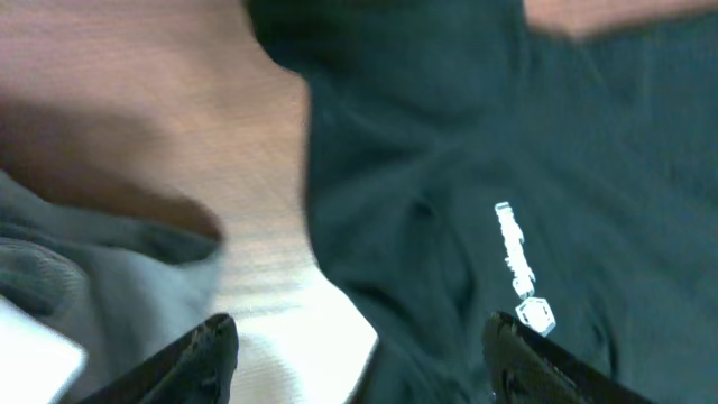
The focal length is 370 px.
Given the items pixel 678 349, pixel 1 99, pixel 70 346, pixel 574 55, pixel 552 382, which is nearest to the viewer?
pixel 552 382

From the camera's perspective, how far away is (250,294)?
8.70 inches

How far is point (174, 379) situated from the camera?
0.218ft

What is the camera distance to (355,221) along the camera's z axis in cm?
22.4

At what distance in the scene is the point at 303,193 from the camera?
0.216 meters

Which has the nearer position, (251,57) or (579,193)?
(251,57)

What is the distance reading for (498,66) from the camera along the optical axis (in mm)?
223

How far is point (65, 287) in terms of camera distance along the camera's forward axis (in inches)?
5.69

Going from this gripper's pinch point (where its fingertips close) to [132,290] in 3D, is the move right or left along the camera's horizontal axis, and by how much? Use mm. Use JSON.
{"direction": "left", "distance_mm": 105}

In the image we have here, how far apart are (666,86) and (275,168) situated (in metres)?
0.266

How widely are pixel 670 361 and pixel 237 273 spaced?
33.9 centimetres

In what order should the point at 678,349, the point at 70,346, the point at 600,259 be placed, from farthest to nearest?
the point at 678,349 → the point at 600,259 → the point at 70,346

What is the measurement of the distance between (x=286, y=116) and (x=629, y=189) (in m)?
0.238

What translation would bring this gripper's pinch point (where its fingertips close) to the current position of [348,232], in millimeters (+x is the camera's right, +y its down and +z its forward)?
(-7, -15, 129)

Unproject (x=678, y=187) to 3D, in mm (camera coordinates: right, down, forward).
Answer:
(228, -11, 260)

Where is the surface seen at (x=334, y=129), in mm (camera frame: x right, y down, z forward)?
(-16, -43, 213)

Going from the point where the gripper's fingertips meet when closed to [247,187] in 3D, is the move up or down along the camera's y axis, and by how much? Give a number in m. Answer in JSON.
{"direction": "up", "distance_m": 0.042}

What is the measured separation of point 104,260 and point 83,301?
0.84 inches

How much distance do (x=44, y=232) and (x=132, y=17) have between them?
0.114 m

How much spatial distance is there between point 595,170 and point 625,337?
13.5 centimetres

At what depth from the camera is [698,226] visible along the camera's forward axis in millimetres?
269

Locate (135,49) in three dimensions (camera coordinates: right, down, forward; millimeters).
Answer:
(-118, -80, 188)

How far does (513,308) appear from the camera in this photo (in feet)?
0.828

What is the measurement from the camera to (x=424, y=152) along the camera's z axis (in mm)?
224

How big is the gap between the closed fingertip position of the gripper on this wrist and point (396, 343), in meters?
0.160

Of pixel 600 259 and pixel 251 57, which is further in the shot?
pixel 600 259
